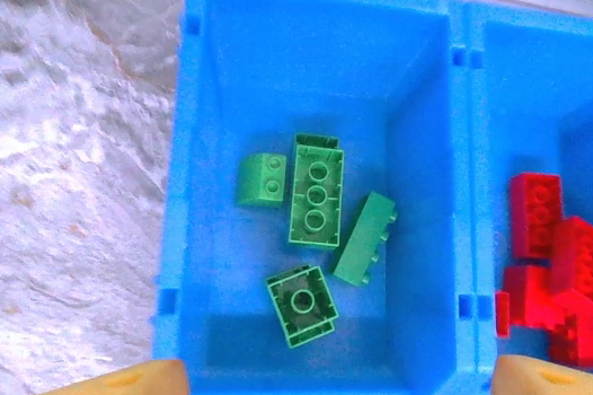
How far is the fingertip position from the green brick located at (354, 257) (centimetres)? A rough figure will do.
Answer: 20 centimetres
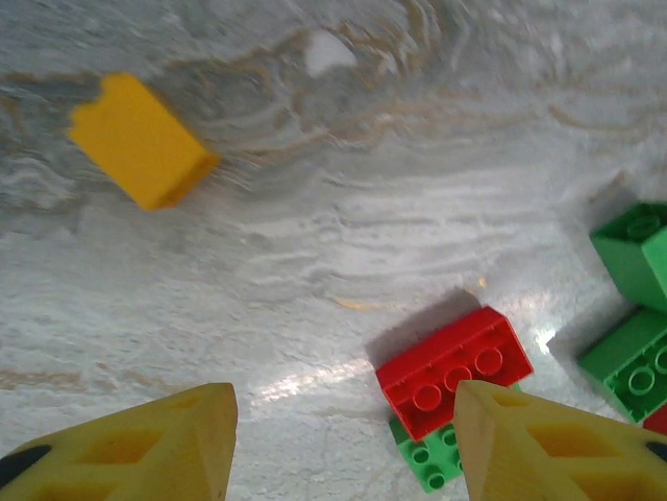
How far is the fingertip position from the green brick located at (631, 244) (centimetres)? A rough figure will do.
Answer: 16 centimetres
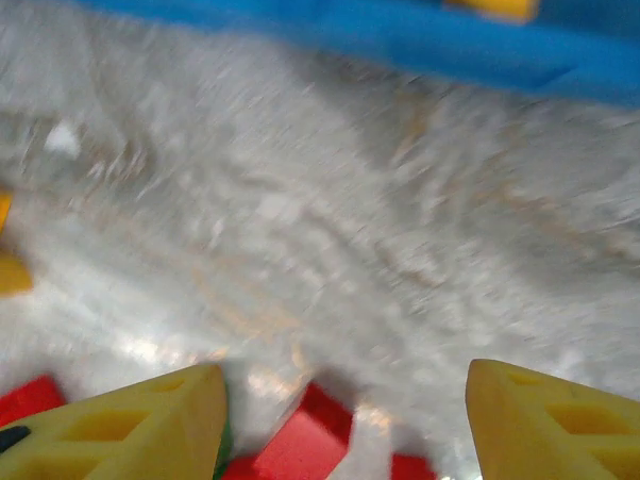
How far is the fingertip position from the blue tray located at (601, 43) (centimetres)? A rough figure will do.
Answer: 15 centimetres
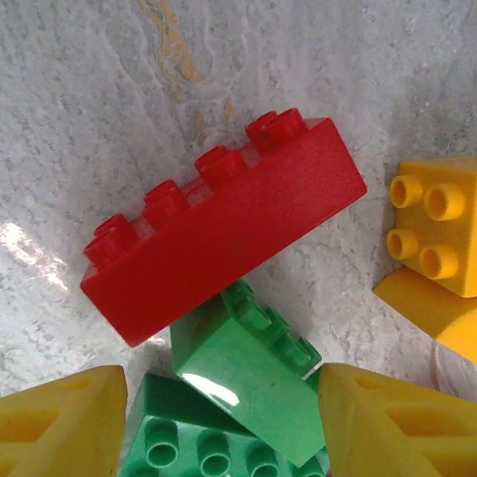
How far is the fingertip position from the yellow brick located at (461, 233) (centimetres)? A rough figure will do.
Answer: 7 centimetres
